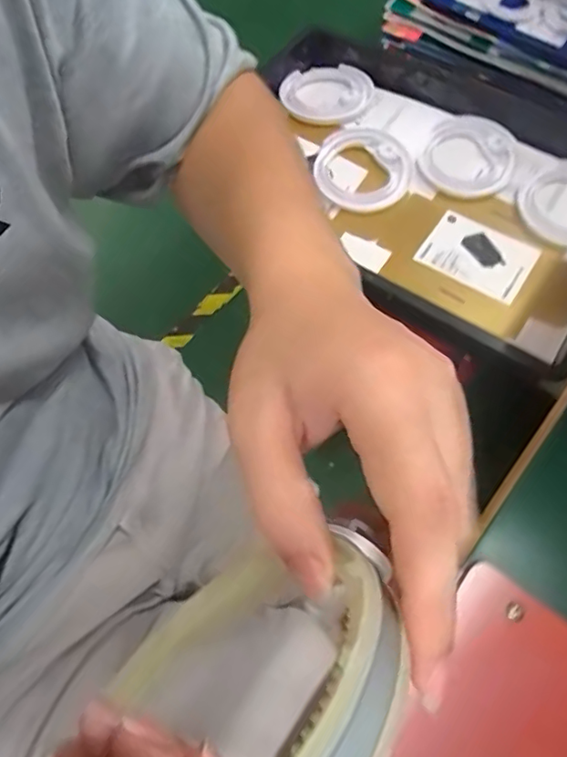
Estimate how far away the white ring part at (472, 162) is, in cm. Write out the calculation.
Endpoints: (416, 160), (515, 159)
Actual size ~ 13.4 cm
Apparent size = sqrt((515 - 416)**2 + (160 - 159)**2) = 99 px
Focal length ~ 560 px
Depth = focal length * actual size / apparent size = 560 * 13.4 / 99 = 75.8 cm
